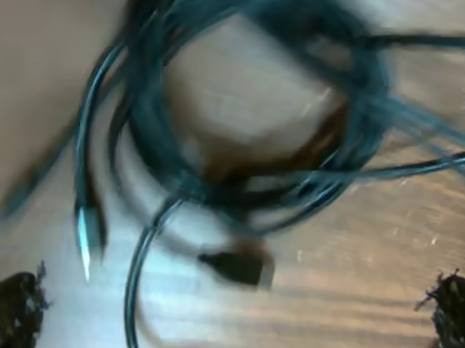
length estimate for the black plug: 3 centimeters
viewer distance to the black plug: 20 centimeters
